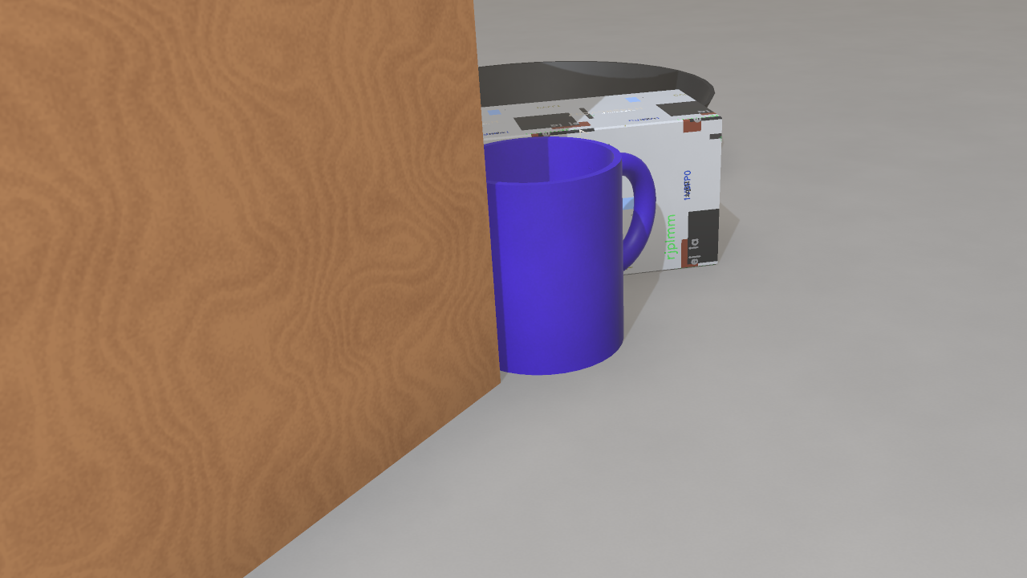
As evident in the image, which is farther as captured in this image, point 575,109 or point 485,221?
point 575,109

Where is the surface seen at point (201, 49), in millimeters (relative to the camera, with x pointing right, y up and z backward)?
(-75, 58, -227)

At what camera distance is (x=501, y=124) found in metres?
0.441

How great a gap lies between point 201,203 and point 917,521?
221mm

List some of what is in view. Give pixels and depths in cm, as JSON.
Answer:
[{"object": "mug", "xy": [562, 249], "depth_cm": 35.1}]

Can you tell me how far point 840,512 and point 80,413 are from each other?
213 mm

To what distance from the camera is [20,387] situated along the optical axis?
0.205 meters

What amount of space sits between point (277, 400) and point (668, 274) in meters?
0.237

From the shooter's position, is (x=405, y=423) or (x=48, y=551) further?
(x=405, y=423)

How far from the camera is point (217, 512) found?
0.259 meters

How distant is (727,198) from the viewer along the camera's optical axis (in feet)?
1.813

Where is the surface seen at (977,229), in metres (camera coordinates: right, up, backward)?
(0.240, 0.031, -0.486)

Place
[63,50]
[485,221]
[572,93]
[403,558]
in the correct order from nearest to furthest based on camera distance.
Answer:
[63,50], [403,558], [485,221], [572,93]

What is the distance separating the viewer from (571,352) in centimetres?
36.9

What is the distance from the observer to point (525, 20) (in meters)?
1.271

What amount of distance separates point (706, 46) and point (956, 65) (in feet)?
0.843

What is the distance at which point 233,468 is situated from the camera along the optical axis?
0.856 feet

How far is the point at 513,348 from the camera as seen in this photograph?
36.9 cm
